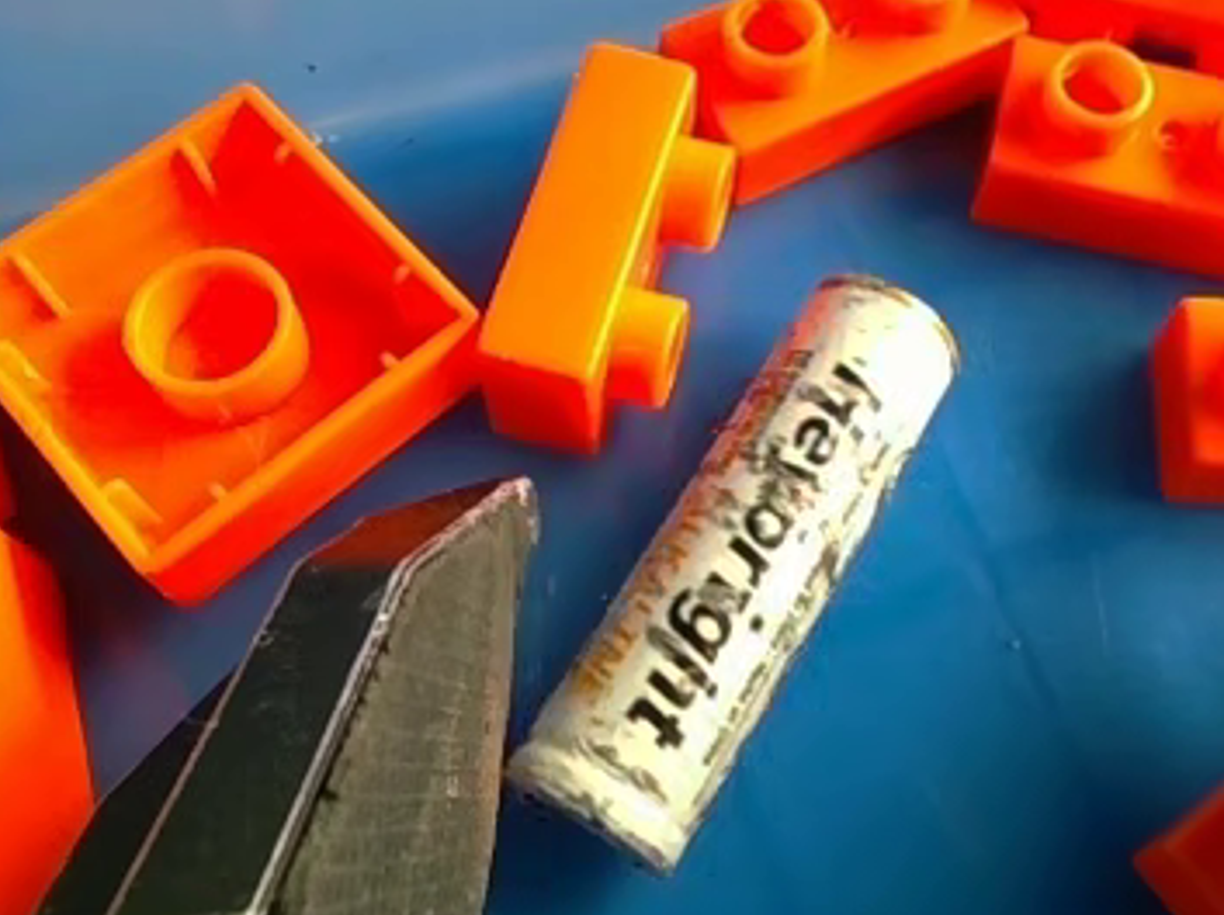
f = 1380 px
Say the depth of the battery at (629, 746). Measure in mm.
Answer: I'd estimate 98 mm.
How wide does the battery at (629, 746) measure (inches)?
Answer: Best guess: 0.5 in.
